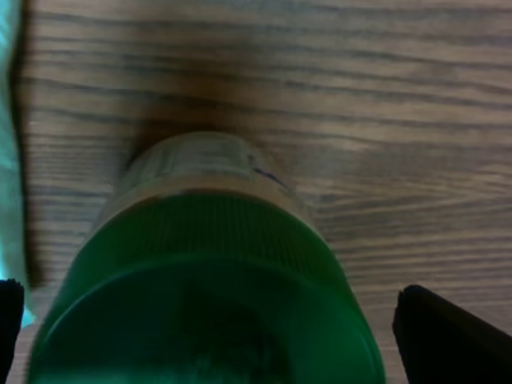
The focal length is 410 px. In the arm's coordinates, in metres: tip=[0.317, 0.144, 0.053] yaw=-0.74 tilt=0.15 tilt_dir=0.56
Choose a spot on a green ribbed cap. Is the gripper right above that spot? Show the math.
Green ribbed cap: pixel (205, 299)
Spot straight below the gripper: (205, 202)
Offset right in the image ≈ -0.001 m
Offset up in the image ≈ 0.021 m (measured parallel to the ground, though from here the point appears below the landing spot)
Image right, in the arm's axes = (cos(yaw), sin(yaw)) = (cos(-0.74), sin(-0.74)) = (0.738, -0.674)
Image up, in the arm's axes = (-sin(yaw), cos(yaw)) = (0.674, 0.738)
Move = offset right × image right + offset up × image up = -0.001 × (0.738, -0.674) + 0.021 × (0.674, 0.738) = (0.013, 0.016) m
Target = tip + move = (0.317, 0.144) + (0.013, 0.016) = (0.330, 0.160) m
Distance to move = √(0.013² + 0.016²) = 0.021 m
Lined up (within 0.02 m)? 0.021 ≥ 0.02, so no
